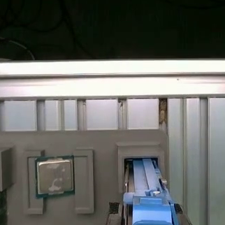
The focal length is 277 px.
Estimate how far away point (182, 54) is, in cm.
110.5
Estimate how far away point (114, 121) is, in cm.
27.1
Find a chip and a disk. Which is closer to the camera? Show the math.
Chip: pixel (54, 177), depth ≈ 25.5 cm
Disk: pixel (147, 182), depth ≈ 17.6 cm
Compare the depths: 17.6 < 25.5
Closer to the camera: disk
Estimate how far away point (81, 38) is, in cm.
108.9
